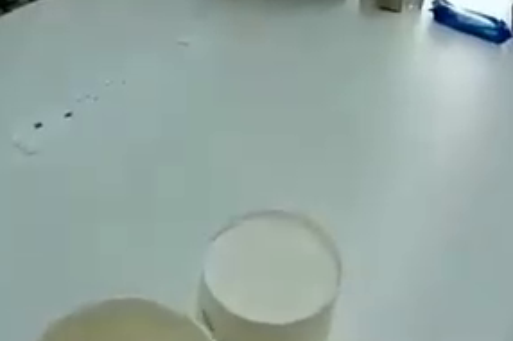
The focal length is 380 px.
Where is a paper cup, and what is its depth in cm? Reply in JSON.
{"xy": [269, 288], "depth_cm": 13.1}
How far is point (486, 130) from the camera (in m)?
0.343
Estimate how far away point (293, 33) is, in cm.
51.9
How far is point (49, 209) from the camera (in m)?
0.276
